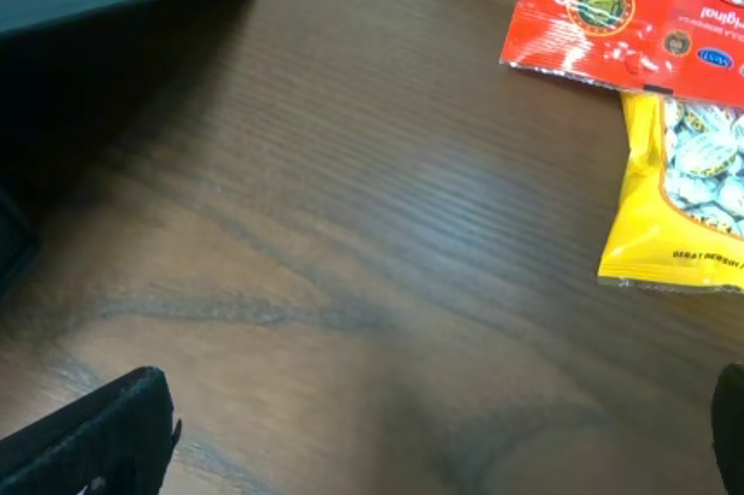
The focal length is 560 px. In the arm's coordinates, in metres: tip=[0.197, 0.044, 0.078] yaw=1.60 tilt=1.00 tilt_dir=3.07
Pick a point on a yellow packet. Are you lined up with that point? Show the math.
Yellow packet: pixel (739, 221)
Going straight down, the gripper lands at: (387, 475)
Gap right in the picture ≈ 0.117 m
Gap up in the picture ≈ 0.082 m
Picture right, in the arm's axes = (cos(yaw), sin(yaw)) = (cos(1.60), sin(1.60)) = (-0.029, 1.000)
Picture up, in the arm's axes = (-sin(yaw), cos(yaw)) = (-1.000, -0.029)
Move = gap right * picture right + gap up * picture up = 0.117 * (-0.029, 1.000) + 0.082 * (-1.000, -0.029) = (-0.085, 0.115) m
Target = tip + move = (0.197, 0.044) + (-0.085, 0.115) = (0.112, 0.159) m
Distance to move = sqrt((-0.085)^2 + 0.115^2) = 0.143 m
Lined up (within 0.02 m)? 0.143 >= 0.02, so no
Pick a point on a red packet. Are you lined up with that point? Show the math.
Red packet: pixel (632, 25)
Going straight down, the gripper lands at: (387, 475)
Gap right in the picture ≈ 0.091 m
Gap up in the picture ≈ 0.172 m
Picture right, in the arm's axes = (cos(yaw), sin(yaw)) = (cos(1.60), sin(1.60)) = (-0.029, 1.000)
Picture up, in the arm's axes = (-sin(yaw), cos(yaw)) = (-1.000, -0.029)
Move = gap right * picture right + gap up * picture up = 0.091 * (-0.029, 1.000) + 0.172 * (-1.000, -0.029) = (-0.175, 0.086) m
Target = tip + move = (0.197, 0.044) + (-0.175, 0.086) = (0.022, 0.130) m
Distance to move = sqrt((-0.175)^2 + 0.086^2) = 0.195 m
Lined up (within 0.02 m)? 0.195 >= 0.02, so no
